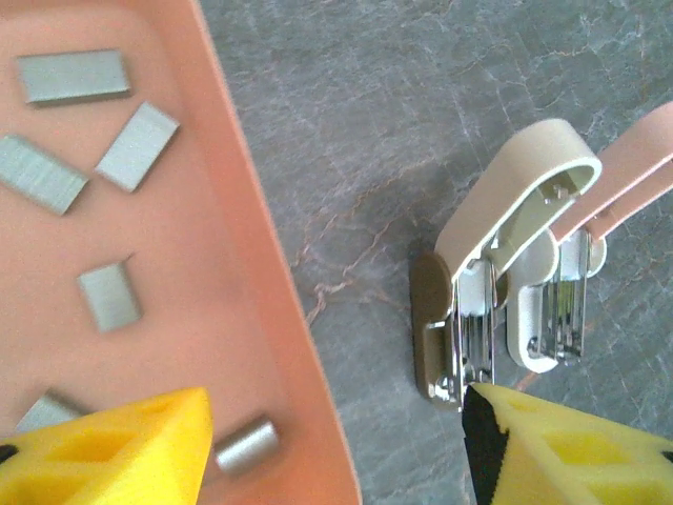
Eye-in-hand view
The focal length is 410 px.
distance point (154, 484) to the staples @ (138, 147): 0.09 m
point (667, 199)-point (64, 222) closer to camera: point (64, 222)
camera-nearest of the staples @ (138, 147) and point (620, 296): the staples @ (138, 147)
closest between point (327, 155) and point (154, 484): point (154, 484)
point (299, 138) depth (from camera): 0.15 m
